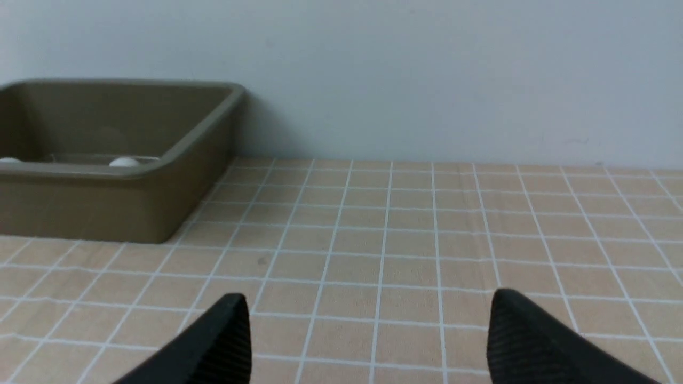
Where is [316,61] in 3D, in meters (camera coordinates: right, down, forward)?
(-0.040, -0.157, 0.546)

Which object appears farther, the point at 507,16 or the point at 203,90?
the point at 203,90

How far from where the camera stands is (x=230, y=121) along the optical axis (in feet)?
1.815

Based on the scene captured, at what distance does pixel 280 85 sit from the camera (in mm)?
566

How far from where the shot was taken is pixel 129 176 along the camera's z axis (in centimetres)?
38.3

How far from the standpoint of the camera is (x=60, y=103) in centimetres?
58.9

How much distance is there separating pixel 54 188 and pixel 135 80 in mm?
209

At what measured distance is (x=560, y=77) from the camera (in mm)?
520

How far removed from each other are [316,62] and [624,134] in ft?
1.160

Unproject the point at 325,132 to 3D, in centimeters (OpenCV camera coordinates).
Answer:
(-3.2, -8.4, 59.1)

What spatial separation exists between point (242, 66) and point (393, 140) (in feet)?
0.643

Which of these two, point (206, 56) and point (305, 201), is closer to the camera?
point (305, 201)

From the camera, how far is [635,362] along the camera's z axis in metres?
0.326

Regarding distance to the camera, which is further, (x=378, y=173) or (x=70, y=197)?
(x=378, y=173)

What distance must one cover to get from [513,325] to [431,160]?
19.60 inches

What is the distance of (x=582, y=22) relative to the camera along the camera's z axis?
1.602ft

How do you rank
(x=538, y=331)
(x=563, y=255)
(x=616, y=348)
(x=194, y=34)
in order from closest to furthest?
(x=538, y=331) → (x=616, y=348) → (x=563, y=255) → (x=194, y=34)

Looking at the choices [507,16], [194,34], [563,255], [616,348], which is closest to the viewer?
[616,348]

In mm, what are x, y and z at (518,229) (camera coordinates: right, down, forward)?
(159, 28, 461)

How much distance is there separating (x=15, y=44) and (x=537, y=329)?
69.3cm

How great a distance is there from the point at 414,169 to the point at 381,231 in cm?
13.4

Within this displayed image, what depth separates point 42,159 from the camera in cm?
61.3

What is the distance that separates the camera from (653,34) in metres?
0.485
